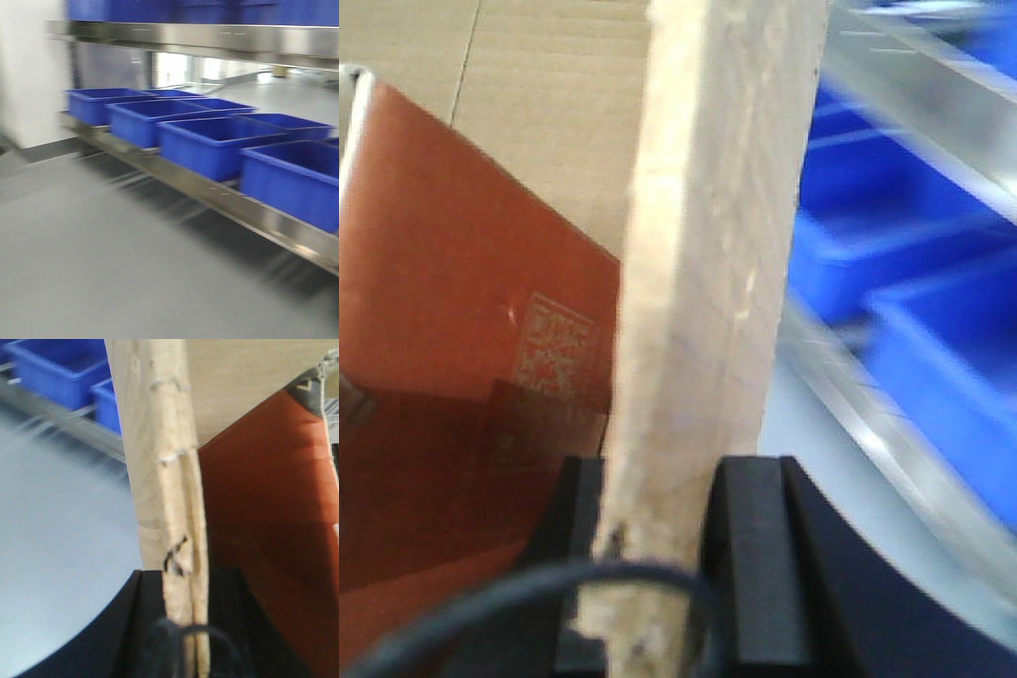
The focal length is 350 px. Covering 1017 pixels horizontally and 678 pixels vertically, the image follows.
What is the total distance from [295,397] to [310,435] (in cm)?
1.3

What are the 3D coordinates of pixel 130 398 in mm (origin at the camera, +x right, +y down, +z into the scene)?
(-14, -39, 123)

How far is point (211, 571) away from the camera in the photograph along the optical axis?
0.312ft

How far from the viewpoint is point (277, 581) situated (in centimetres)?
16.0

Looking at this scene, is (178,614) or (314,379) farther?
(314,379)

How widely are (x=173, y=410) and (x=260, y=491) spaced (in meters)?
0.082

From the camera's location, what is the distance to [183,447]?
0.077 m

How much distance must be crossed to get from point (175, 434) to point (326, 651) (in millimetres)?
100

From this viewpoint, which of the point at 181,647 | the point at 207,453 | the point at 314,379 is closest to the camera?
the point at 181,647

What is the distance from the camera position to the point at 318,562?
12.2 centimetres

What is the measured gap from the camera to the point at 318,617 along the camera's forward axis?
0.129 m

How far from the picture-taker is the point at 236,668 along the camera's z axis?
0.073m

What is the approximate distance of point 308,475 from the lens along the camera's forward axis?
110mm

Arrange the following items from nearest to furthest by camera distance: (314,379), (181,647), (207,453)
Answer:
(181,647) → (314,379) → (207,453)

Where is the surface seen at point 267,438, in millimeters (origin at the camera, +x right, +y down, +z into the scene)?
(36, -26, 127)

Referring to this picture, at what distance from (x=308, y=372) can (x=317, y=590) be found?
0.075m

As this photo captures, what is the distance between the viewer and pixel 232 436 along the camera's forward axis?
0.154 meters

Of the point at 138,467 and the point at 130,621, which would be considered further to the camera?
the point at 138,467

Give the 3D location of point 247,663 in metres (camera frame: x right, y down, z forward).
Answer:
(0.016, 0.031, 0.071)

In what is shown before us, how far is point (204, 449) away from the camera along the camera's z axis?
189 mm

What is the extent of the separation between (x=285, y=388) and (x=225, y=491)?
85mm

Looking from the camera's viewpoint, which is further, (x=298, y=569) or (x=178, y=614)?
(x=298, y=569)

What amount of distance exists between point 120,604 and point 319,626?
79 millimetres
